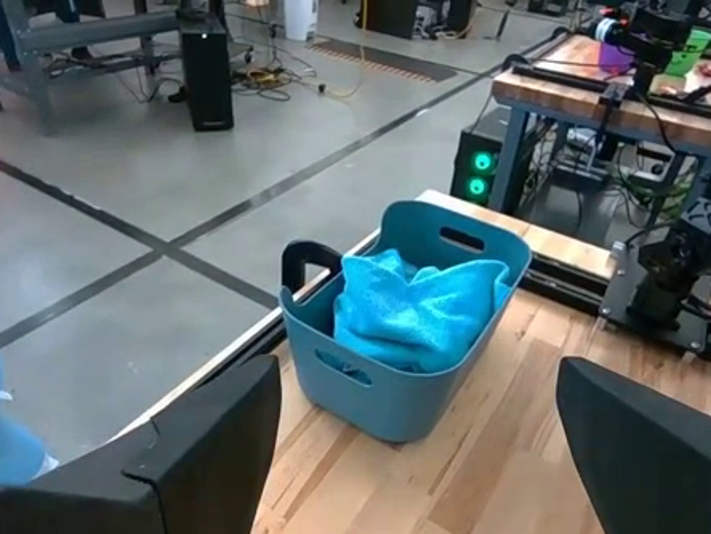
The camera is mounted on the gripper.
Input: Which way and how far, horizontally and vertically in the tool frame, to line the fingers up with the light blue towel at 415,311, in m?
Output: right: 0.027 m and down: 0.147 m
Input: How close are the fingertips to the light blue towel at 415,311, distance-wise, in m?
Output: 0.432 m
